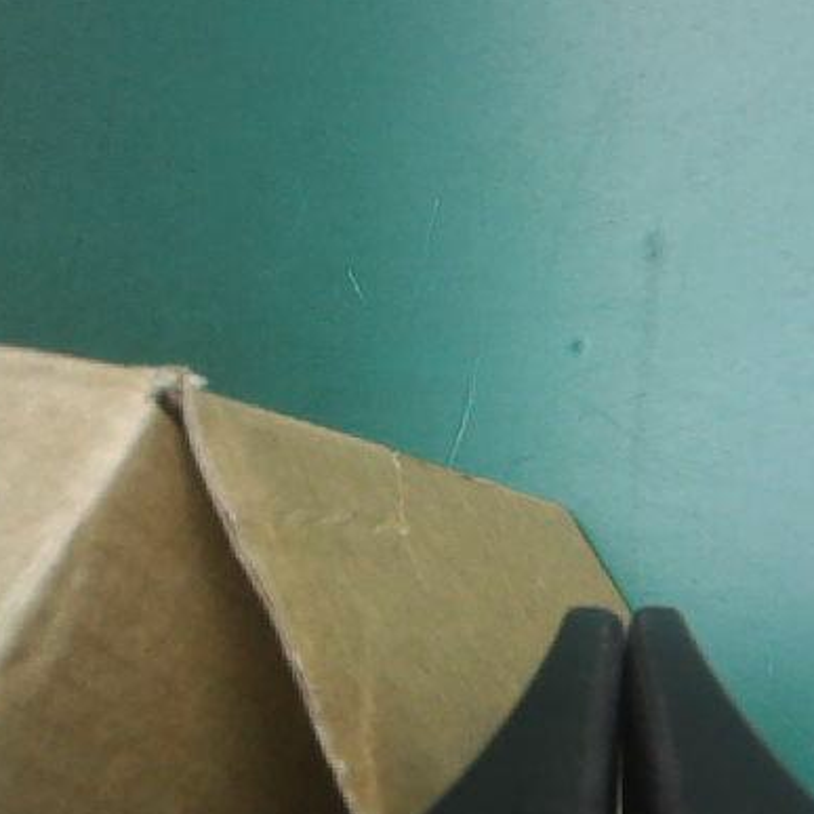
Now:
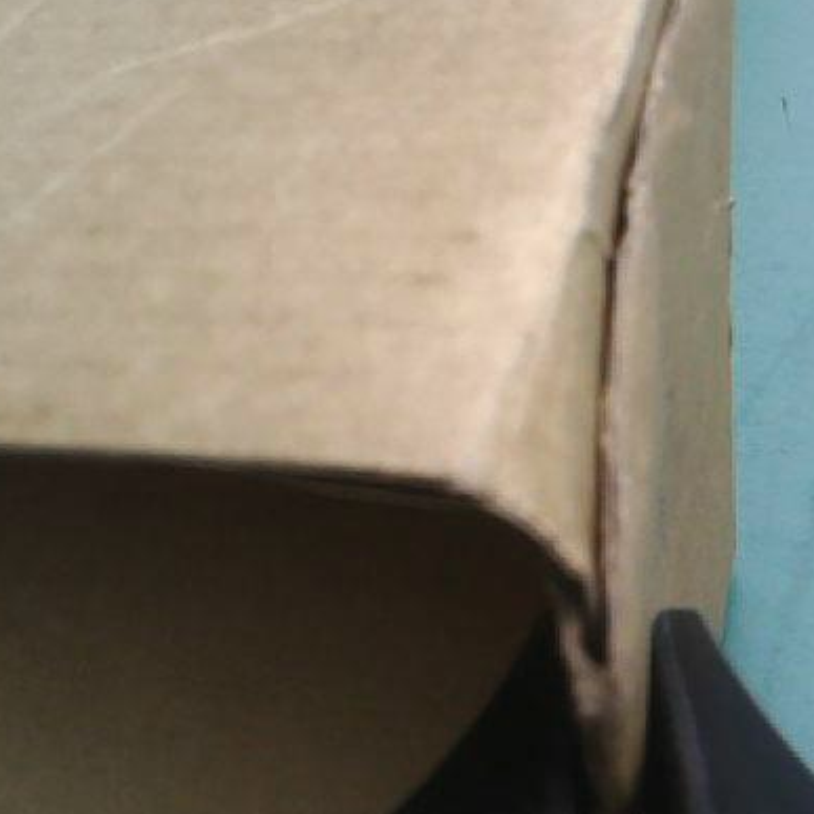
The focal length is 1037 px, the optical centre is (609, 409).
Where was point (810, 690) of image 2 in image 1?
[675, 422]
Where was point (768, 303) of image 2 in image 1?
[573, 77]
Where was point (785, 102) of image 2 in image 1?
out of view
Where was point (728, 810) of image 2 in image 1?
on the gripper
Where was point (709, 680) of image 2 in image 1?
on the gripper
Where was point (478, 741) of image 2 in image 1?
on the gripper
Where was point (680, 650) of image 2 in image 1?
on the gripper
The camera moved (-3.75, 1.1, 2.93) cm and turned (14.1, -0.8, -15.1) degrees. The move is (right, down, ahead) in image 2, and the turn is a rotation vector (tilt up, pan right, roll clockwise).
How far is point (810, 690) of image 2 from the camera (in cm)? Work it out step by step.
Same point in image 1: (675, 422)
Lens distortion: small
Corrected for the turn = (675, 422) rotated by (-14.1, 0.8, 15.1) degrees = (652, 700)
Shift in x = 652 - 810 = -158 px
Pixels from centre = 652 - 609 = 43 px
Depth = (focal length * move right - pixels from centre * move ahead) / shift = (1037 * (-3.75) - 43 * 2.93) / (-158) = (-3888.75 - 125.99) / (-158) = -4014.74 / (-158) = 25.4 cm
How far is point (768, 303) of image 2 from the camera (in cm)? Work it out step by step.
Same point in image 1: (573, 77)
Lens distortion: small
Corrected for the turn = (573, 77) rotated by (-14.1, 0.8, 15.1) degrees = (640, 344)
Shift in x = 640 - 768 = -128 px
Pixels from centre = 640 - 609 = 31 px
Depth = (focal length * move right - pixels from centre * move ahead) / shift = (1037 * (-3.75) - 31 * 2.93) / (-128) = (-3888.75 - 90.83) / (-128) = -3979.58 / (-128) = 31.1 cm
